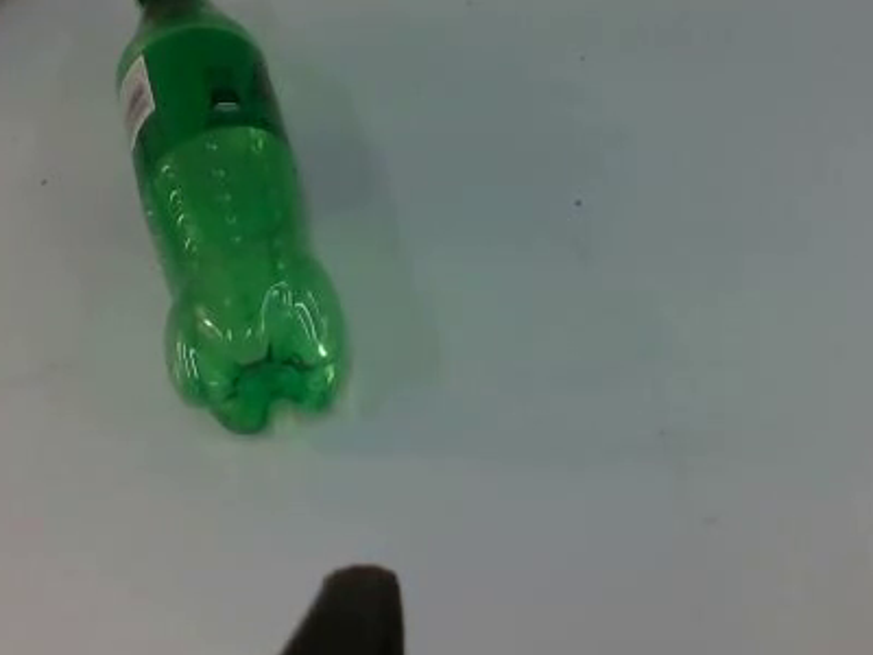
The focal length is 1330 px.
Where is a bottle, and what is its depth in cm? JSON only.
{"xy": [256, 341], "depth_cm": 43.3}
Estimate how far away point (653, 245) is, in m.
0.516
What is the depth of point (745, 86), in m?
0.572
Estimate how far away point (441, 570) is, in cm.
42.8
